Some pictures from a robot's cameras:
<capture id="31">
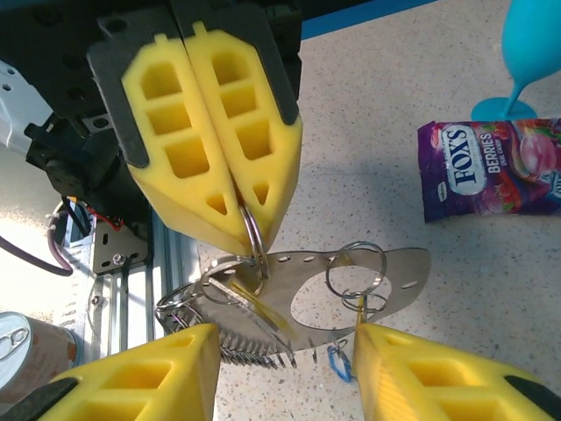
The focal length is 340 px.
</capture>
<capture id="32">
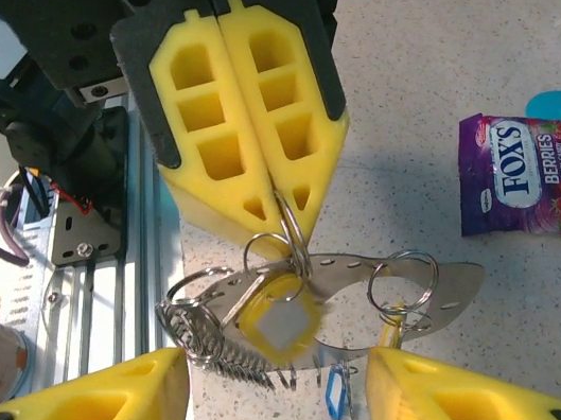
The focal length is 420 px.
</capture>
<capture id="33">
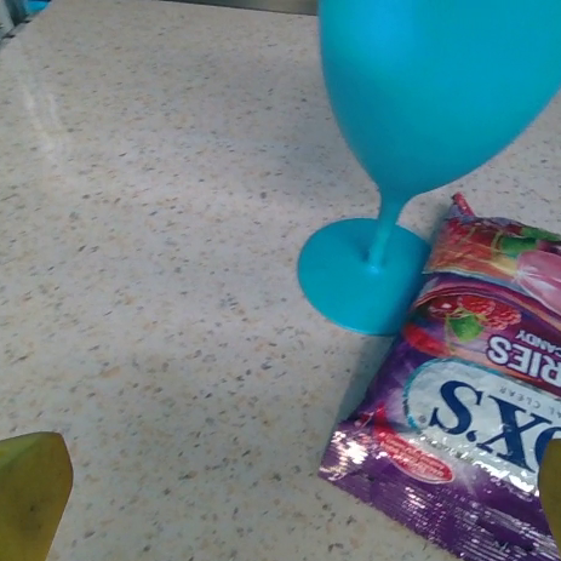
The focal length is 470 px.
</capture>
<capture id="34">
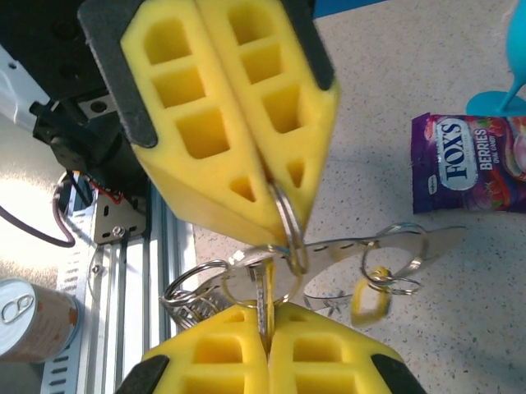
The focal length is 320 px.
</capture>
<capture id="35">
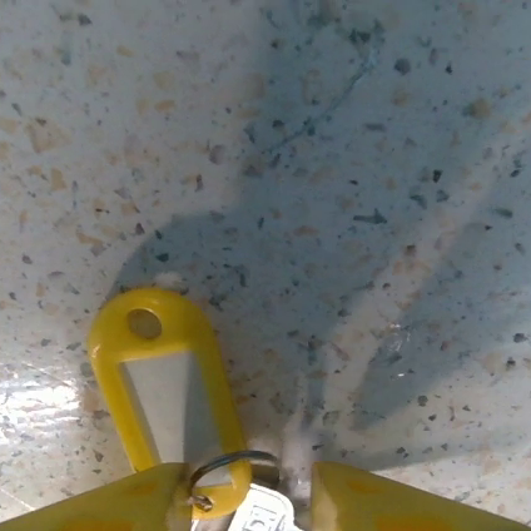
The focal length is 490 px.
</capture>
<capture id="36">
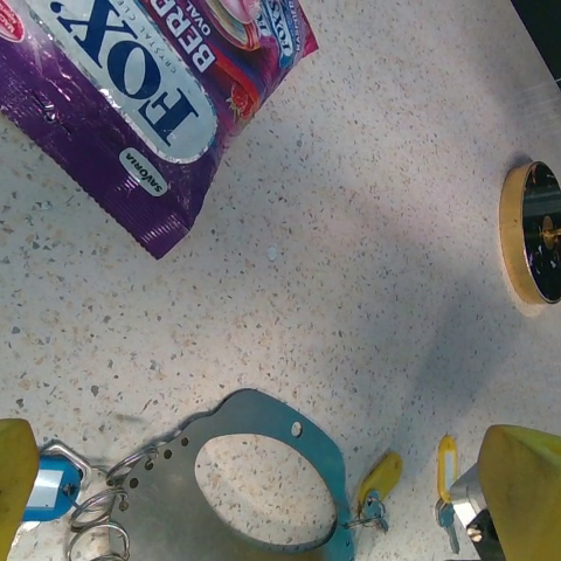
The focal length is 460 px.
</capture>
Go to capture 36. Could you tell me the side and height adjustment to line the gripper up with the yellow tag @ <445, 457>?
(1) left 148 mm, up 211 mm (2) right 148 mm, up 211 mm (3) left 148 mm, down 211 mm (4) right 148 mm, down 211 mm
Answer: (4) right 148 mm, down 211 mm
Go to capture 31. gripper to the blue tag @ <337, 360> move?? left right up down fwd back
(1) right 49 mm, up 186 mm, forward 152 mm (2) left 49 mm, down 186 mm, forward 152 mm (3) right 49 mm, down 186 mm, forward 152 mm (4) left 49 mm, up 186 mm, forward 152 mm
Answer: (3) right 49 mm, down 186 mm, forward 152 mm
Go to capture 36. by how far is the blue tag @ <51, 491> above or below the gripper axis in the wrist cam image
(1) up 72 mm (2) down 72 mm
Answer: (2) down 72 mm
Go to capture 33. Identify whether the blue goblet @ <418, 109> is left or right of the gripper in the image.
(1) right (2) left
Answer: (1) right
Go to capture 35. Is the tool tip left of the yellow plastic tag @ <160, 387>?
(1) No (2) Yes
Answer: (1) No
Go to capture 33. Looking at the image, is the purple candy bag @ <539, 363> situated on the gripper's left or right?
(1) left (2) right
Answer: (2) right
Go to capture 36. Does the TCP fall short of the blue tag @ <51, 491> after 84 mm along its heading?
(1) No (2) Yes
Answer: (1) No
